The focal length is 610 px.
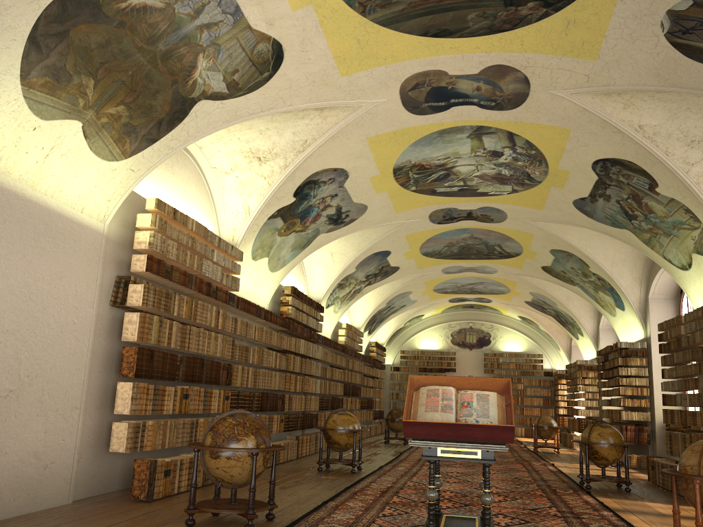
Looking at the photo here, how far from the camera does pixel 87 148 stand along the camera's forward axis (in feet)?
28.3

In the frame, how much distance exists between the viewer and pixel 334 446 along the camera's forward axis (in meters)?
14.2

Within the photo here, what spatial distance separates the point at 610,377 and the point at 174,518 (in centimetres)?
1654

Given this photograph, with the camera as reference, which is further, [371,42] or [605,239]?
[605,239]

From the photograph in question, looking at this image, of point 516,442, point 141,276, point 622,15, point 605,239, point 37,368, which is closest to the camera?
point 37,368

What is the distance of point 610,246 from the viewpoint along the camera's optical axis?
61.6ft

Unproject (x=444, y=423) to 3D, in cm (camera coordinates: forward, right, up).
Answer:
(689, 105, -168)

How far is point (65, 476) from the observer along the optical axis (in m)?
8.67

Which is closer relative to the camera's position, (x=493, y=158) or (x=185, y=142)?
(x=185, y=142)

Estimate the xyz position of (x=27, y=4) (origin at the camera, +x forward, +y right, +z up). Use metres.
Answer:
(6.66, -3.55, 2.97)

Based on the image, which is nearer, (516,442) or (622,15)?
(622,15)

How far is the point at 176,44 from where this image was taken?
8443 millimetres

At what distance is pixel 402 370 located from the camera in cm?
3720

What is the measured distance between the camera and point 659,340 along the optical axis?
49.2 ft

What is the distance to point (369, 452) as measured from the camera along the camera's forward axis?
1995 centimetres

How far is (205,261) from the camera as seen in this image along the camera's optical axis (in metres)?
11.9

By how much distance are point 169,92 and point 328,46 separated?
2.63 meters

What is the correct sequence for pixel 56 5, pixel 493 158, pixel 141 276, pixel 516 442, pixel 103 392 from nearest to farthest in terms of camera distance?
pixel 56 5 < pixel 103 392 < pixel 141 276 < pixel 493 158 < pixel 516 442

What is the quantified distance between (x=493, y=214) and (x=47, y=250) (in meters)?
13.6

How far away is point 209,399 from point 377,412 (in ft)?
73.2

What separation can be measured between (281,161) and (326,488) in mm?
6730

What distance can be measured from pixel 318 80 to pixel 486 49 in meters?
2.89

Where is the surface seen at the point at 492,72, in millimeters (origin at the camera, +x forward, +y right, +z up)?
(10877, 2521, 3634)
